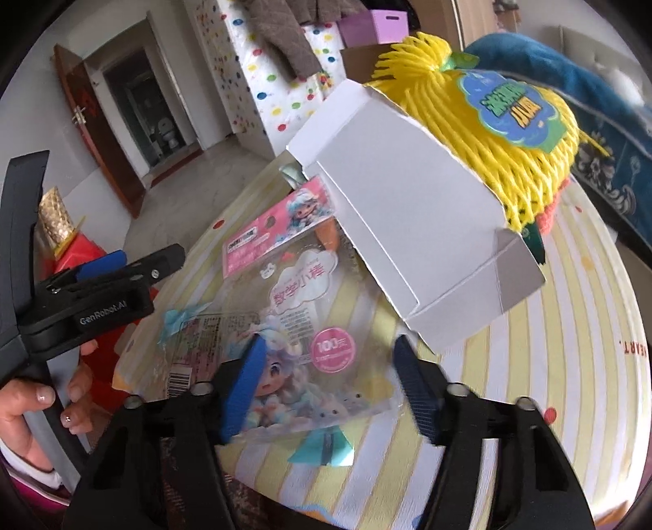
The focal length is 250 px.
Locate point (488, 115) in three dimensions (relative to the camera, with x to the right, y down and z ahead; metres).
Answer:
(0.081, -0.082, 0.089)

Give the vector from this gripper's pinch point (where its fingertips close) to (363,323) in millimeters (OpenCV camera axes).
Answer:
(18, -10, 10)

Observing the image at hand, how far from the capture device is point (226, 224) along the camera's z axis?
0.25m

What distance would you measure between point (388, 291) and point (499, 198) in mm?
76

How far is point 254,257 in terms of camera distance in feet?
0.54

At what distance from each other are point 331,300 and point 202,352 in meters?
0.09

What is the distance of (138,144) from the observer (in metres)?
2.53

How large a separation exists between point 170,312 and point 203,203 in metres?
1.40

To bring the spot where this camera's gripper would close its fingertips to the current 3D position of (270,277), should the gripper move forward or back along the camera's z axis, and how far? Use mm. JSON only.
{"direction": "forward", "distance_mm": 48}

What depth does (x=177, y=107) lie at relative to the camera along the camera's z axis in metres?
2.47

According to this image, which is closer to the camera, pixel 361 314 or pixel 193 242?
pixel 361 314

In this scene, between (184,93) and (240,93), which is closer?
(240,93)

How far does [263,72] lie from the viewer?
3.149ft

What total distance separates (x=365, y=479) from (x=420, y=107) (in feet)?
0.63

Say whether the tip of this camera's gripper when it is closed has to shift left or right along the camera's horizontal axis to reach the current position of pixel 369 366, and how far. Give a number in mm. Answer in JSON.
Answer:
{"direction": "right", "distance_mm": 20}

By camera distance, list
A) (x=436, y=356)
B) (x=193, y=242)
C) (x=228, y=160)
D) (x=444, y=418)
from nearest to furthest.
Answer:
(x=444, y=418) < (x=436, y=356) < (x=193, y=242) < (x=228, y=160)

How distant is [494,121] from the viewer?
3.47 inches

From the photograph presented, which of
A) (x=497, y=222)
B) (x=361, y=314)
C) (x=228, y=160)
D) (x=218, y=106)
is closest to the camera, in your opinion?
(x=497, y=222)

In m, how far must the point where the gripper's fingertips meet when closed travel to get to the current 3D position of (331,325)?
0.02

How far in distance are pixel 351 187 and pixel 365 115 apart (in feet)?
0.16

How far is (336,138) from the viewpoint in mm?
145

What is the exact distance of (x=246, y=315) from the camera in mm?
161

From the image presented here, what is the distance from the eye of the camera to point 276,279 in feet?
0.57

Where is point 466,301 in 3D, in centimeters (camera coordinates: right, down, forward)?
(6.6, 1.2, 10.8)

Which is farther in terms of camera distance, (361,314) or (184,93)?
(184,93)

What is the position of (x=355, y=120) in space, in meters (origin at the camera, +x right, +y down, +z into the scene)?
(0.016, -0.098, 0.135)

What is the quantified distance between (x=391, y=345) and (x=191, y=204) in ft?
5.38
